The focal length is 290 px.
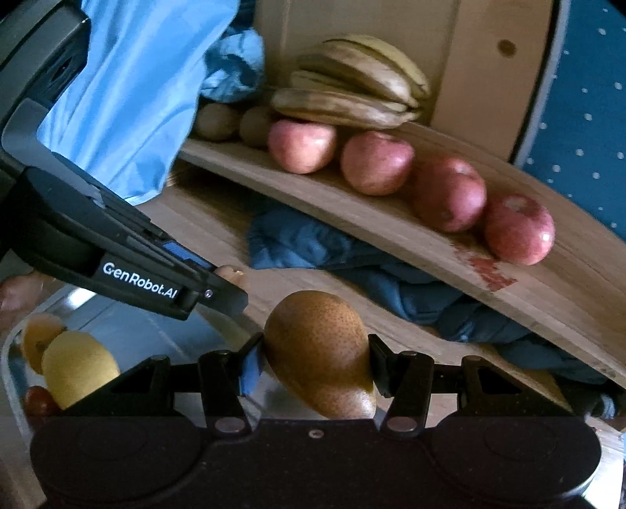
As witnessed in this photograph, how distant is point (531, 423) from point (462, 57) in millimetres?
292

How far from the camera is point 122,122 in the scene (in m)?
0.243

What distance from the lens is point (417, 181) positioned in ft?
0.768

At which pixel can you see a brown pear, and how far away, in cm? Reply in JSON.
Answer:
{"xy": [319, 352], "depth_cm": 11.5}

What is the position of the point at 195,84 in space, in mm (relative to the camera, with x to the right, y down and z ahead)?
(-140, -213, 266)

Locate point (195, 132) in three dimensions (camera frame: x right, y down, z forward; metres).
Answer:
(-0.155, -0.175, 0.322)

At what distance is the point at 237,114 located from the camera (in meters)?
0.309

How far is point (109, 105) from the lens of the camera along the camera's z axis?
0.745ft

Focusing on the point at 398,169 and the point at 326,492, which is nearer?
the point at 326,492

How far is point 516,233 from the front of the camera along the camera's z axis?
0.629ft

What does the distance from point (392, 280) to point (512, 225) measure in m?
0.114

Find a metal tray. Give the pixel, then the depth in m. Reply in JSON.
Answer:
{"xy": [129, 337], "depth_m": 0.194}

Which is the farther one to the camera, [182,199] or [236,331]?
[182,199]

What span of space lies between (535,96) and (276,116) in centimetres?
27.0

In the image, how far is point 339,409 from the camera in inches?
4.35

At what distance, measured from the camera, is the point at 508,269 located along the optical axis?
21.5cm

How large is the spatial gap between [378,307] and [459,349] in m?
0.084

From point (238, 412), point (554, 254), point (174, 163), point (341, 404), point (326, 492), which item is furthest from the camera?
point (174, 163)

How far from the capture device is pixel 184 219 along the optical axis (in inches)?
12.19

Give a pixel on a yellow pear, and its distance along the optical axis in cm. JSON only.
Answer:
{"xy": [76, 368], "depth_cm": 12.1}
